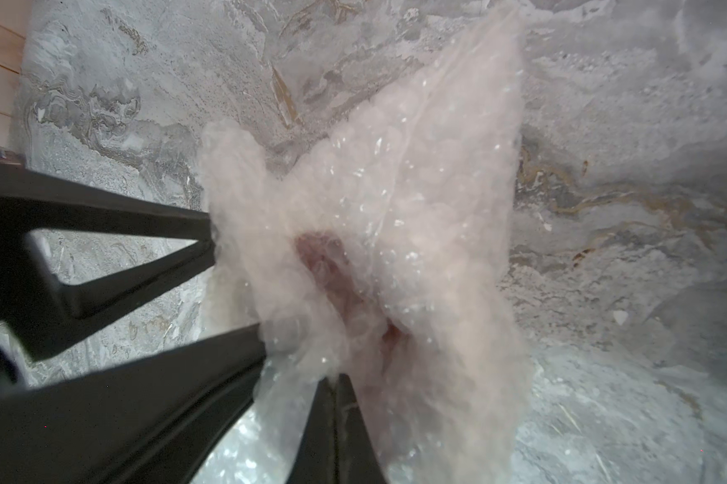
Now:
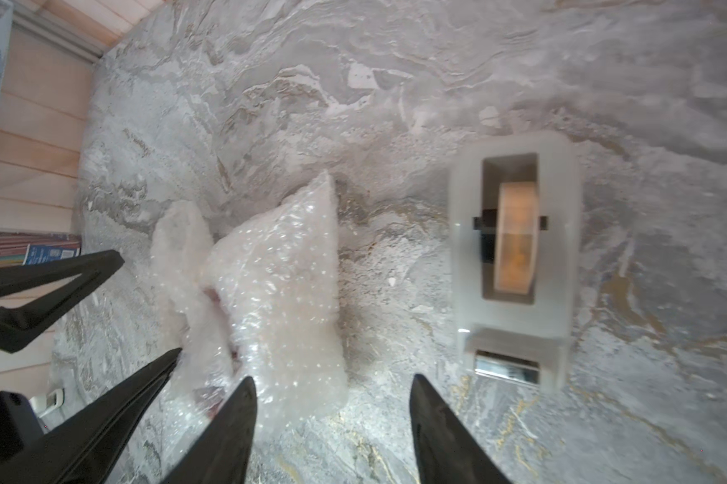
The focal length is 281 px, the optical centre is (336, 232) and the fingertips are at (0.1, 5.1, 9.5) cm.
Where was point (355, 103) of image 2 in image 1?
[572, 10]
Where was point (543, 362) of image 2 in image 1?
out of view
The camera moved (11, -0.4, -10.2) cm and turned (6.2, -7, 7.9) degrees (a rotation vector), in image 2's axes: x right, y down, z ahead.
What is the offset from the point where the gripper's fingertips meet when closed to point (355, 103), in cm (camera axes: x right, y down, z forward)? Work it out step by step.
Match in image 1: (572, 10)
Lens distortion: small
With the camera's turn undone = (572, 10) rotated by (-6.2, 7, -7.9) degrees = (579, 3)
Disparity in x = 579 - 355 = 224 px
Pixels from centre = 579 - 336 = 243 px
Depth = (focal length × move right - pixels from centre × move ahead) / disparity = (281 × 11 - 243 × (-10.2)) / 224 = (3091 - (-2478.6)) / 224 = 5569.6 / 224 = 24.9 cm
Right of the camera ≈ 1.7 cm
Down from the camera ≈ -10.7 cm
From the fingertips = (right, down, depth) - fingertips = (1.7, -10.7, 24.9) - (0.1, 5.1, 9.5) = (1.6, -15.8, 15.4) cm
Between the fingers? no
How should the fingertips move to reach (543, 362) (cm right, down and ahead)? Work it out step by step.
Match in image 1: out of view, so can't triangulate
Estimated depth ≈ 12.8 cm
Right of the camera ≈ 9.5 cm
Down from the camera ≈ 5.6 cm
From the fingertips = (right, down, depth) - fingertips = (9.5, 5.6, 12.8) - (0.1, 5.1, 9.5) = (9.4, 0.5, 3.3) cm
Between the fingers? no
